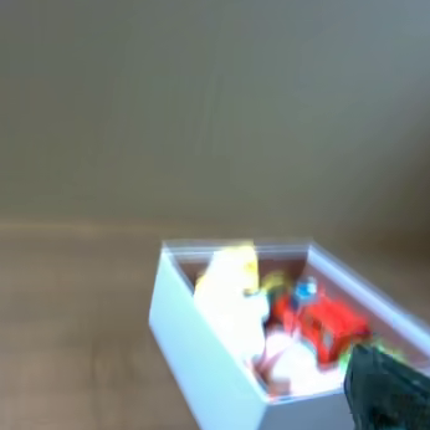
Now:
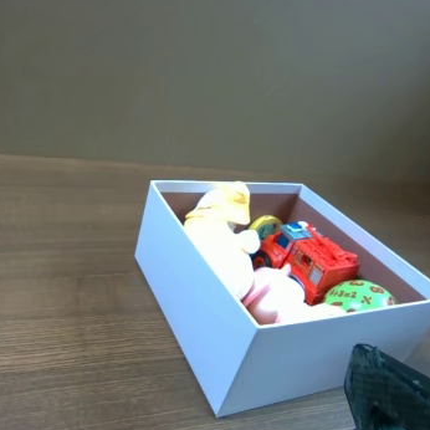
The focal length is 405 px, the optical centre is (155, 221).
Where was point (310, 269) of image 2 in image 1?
[320, 335]
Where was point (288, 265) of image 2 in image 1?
[299, 331]
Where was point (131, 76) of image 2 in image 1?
[141, 147]
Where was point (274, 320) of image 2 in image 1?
[287, 389]
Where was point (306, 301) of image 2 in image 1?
[318, 369]
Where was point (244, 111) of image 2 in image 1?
[250, 174]
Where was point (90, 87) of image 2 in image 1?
[103, 159]
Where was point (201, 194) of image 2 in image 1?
[211, 260]
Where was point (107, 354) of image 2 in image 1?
[122, 428]
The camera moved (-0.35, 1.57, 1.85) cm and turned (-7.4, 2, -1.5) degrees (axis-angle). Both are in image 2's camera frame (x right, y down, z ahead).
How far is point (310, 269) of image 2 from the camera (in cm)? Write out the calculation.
Match in image 1: (320, 335)
Lens distortion: small
Corrected for the turn = (320, 335) rotated by (7.4, -2, 1.5) degrees = (297, 283)
Shift in y = 283 - 269 = 14 px
Pixels from centre = 283 - 221 = 62 px
Depth = (focal length * move down - pixels from centre * move ahead) / shift = (405 * 1.57 - 62 * 1.85) / 14 = (635.85 - 114.7) / 14 = 521.15 / 14 = 37.2 cm
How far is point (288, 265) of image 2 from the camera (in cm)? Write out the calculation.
Match in image 1: (299, 331)
Lens distortion: small
Corrected for the turn = (299, 331) rotated by (7.4, -2, 1.5) degrees = (278, 279)
Shift in y = 279 - 265 = 14 px
Pixels from centre = 279 - 221 = 58 px
Depth = (focal length * move down - pixels from centre * move ahead) / shift = (405 * 1.57 - 58 * 1.85) / 14 = (635.85 - 107.3) / 14 = 528.55 / 14 = 37.8 cm
